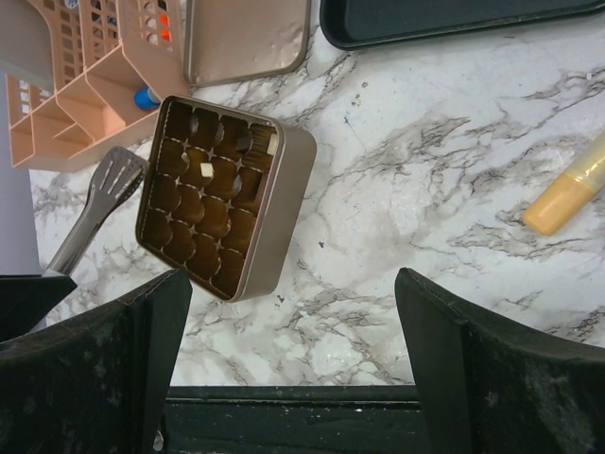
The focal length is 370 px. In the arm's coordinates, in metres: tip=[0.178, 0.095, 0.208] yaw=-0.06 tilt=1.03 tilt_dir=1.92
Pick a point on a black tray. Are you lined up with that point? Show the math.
Black tray: at (354, 24)
Spot straight below the gripper: (430, 257)
Offset right in the image ≈ -0.061 m
Offset up in the image ≈ 0.219 m
Image right, in the arm's axes = (cos(yaw), sin(yaw)) = (cos(-0.06), sin(-0.06)) = (0.998, -0.060)
Image up, in the arm's axes = (-sin(yaw), cos(yaw)) = (0.060, 0.998)
Move = offset right · image right + offset up · image up = -0.061 · (0.998, -0.060) + 0.219 · (0.060, 0.998) = (-0.048, 0.222) m
Target = tip + move = (0.178, 0.095) + (-0.048, 0.222) = (0.130, 0.317) m
Distance to move = √((-0.048)² + 0.222²) = 0.227 m
Lined up (within 0.02 m)? 0.227 ≥ 0.02, so no
